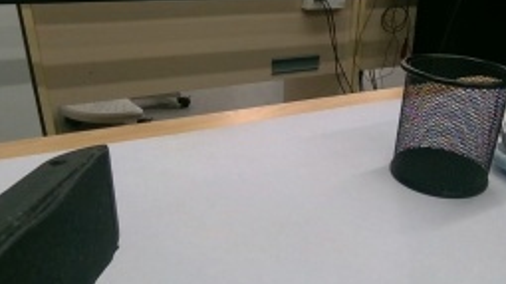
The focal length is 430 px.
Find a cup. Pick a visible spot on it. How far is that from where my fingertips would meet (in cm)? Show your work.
Where the fingertips would meet: pixel (315, 161), depth ≈ 11.4 cm
Cup: pixel (457, 86), depth ≈ 31.0 cm
Forward = object depth - fingertip depth = 31.0 - 11.4 = 19.6 cm
Right of the fingertips ≈ 11.9 cm
Down from the fingertips ≈ -4.1 cm
Straight-line distance = sqrt(forward^2 + right^2 + down^2) = sqrt(19.6^2 + 11.9^2 + (-4.1)^2) = 23.3 cm
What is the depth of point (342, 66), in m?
1.78
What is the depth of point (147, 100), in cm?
228.8
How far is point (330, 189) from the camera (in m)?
0.36
